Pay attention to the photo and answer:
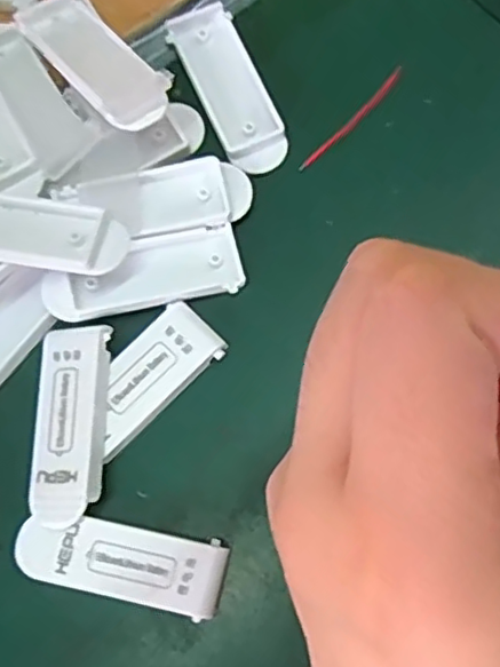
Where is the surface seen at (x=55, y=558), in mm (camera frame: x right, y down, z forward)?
(-53, 63, 194)

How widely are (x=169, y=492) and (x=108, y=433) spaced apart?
0.081 ft

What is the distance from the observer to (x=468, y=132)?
0.720ft

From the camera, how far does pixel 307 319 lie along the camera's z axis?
0.212 meters

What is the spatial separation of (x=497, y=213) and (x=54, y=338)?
140 mm

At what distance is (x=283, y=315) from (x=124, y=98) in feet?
0.250

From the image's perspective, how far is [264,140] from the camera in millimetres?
222

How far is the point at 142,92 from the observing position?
0.690 feet

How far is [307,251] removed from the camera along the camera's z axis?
0.216m

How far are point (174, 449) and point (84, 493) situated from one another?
28mm

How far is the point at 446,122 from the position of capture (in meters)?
0.221

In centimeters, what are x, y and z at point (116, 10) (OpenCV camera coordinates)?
(-4.1, -10.3, 24.1)

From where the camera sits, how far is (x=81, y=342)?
206 millimetres

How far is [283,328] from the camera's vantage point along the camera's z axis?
0.212 metres

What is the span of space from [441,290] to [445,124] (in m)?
0.152

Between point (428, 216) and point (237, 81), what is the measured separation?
0.246ft

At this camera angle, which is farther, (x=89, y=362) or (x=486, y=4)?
(x=486, y=4)

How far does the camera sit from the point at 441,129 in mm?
221

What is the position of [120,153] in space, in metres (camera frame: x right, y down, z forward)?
(-0.037, -0.053, 0.220)
